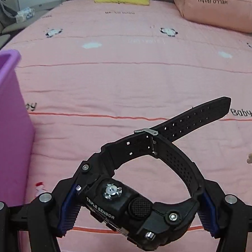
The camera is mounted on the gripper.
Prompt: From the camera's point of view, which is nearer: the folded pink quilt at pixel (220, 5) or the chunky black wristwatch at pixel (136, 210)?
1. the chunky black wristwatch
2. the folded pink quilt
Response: 1

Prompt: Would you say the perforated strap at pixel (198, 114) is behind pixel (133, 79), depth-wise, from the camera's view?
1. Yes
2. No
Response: 2

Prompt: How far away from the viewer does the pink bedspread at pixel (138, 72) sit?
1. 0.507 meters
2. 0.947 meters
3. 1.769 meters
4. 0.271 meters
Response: 1

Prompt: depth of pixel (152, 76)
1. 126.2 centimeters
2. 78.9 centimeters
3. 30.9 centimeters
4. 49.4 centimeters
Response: 4

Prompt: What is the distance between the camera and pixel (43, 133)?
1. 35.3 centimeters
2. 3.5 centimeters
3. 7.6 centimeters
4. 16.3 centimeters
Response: 1

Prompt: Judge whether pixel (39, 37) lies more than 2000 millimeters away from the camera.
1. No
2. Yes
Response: 1

